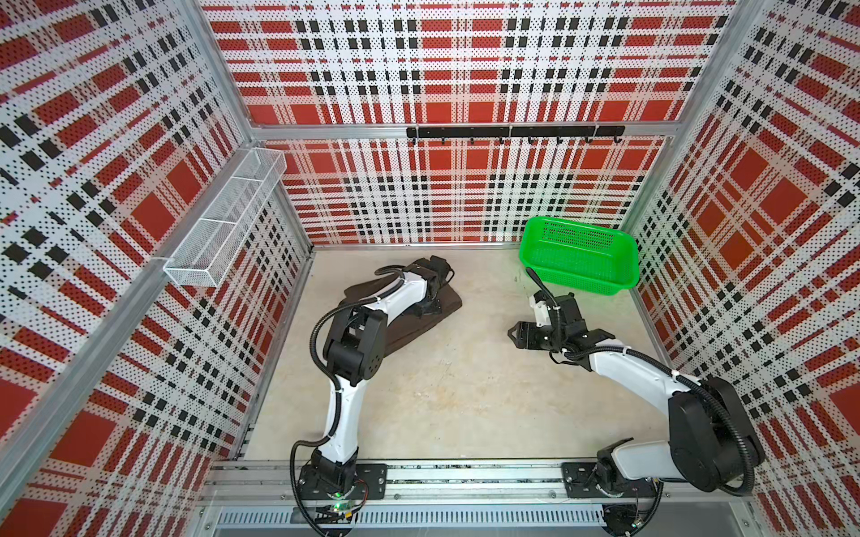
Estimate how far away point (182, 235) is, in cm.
67.1
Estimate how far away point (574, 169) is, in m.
1.05
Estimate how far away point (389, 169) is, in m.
1.05
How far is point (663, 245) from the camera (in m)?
1.02
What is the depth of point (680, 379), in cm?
47.5
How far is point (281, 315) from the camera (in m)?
1.11
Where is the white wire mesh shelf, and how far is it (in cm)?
(204, 257), 70.2 cm
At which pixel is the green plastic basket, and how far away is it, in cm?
(594, 257), 119.5 cm
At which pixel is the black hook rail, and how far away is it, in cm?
(471, 132), 90.8 cm
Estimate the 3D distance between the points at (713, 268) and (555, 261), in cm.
45.7
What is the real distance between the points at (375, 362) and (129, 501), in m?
0.50
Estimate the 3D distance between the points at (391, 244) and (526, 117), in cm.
66.8
